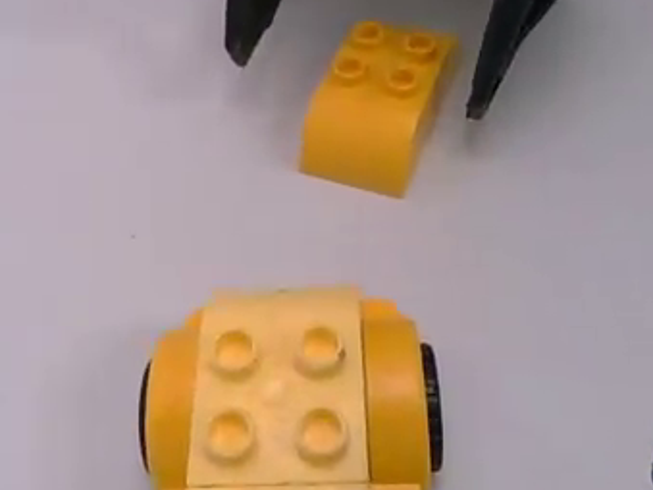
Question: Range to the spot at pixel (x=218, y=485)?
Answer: Close to 5.2 in.

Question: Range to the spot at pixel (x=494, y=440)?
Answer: Close to 6.9 in.

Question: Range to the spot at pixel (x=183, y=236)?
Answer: Close to 8.5 in.

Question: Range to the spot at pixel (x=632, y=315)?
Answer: Close to 7.6 in.

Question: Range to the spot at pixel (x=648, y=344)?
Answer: Close to 7.4 in.

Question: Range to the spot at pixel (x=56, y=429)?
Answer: Close to 7.2 in.

